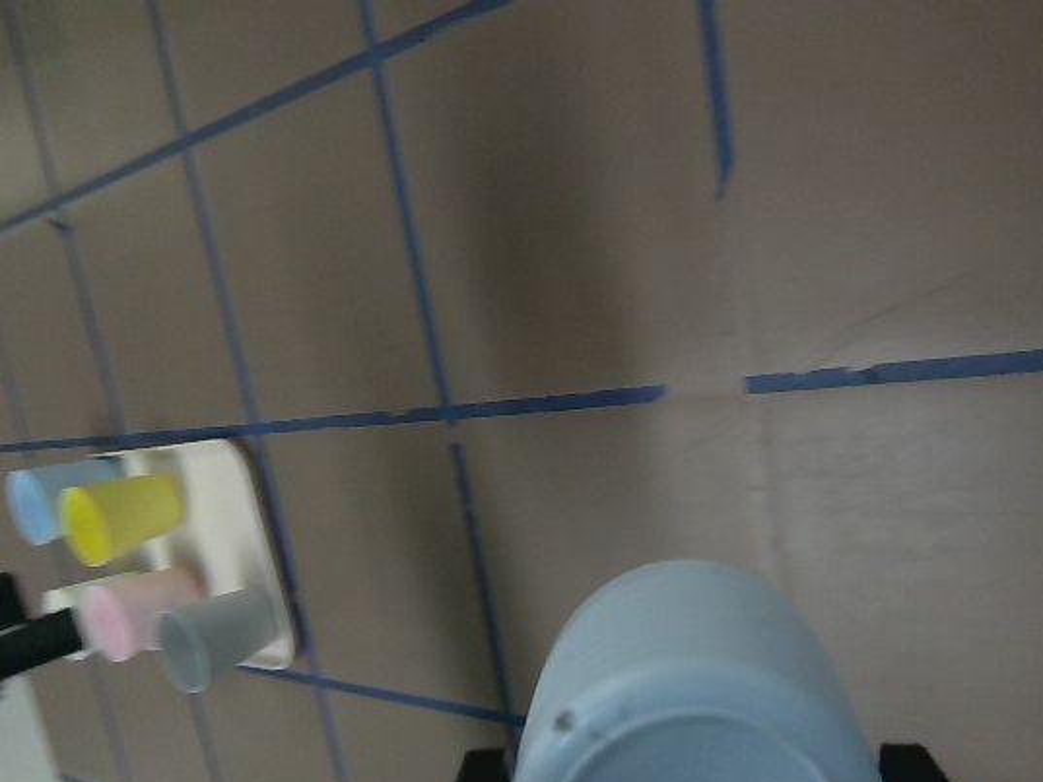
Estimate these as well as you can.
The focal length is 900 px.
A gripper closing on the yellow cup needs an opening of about 6.0 centimeters.
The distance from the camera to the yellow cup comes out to 72.3 centimeters.
